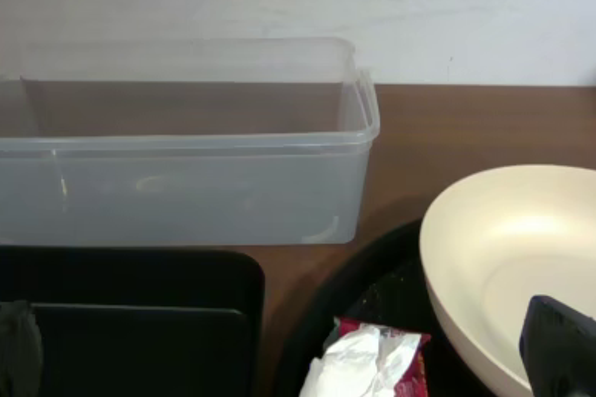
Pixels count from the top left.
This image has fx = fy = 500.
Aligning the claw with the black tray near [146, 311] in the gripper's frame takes 8.5 cm left and 15.3 cm down.
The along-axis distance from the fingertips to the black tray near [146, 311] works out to 16.1 cm.
